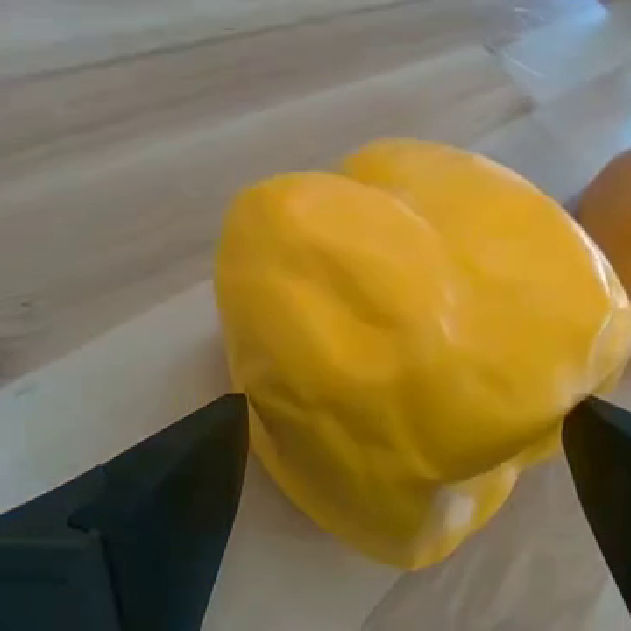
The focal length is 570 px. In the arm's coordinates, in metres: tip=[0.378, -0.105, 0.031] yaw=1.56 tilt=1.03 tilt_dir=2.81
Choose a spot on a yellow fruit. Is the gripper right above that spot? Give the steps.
Yellow fruit: at (423, 342)
Spot straight below the gripper: (417, 420)
Gap right in the image ≈ -0.013 m
Gap up in the image ≈ 0.001 m
Image right, in the arm's axes = (cos(yaw), sin(yaw)) = (cos(1.56), sin(1.56)) = (0.011, 1.000)
Image up, in the arm's axes = (-sin(yaw), cos(yaw)) = (-1.000, 0.011)
Move = gap right × image right + gap up × image up = -0.013 × (0.011, 1.000) + 0.001 × (-1.000, 0.011) = (-0.001, -0.013) m
New position = tip + move = (0.378, -0.105) + (-0.001, -0.013) = (0.377, -0.118) m
Distance to move = √((-0.001)² + (-0.013)²) = 0.013 m
Lined up (within 0.02 m)? 0.013 < 0.02, so yes
